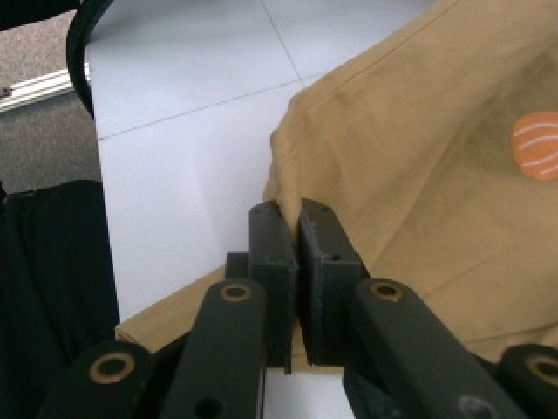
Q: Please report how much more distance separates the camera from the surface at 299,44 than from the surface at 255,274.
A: 129 mm.
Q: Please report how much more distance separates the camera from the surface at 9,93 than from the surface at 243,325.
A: 958 mm.
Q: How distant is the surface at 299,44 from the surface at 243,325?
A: About 183 mm.
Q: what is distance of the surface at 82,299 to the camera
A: It's 243 mm away.
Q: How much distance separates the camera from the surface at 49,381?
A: 217 mm or so.
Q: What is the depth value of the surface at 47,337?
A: 227 mm from the camera.
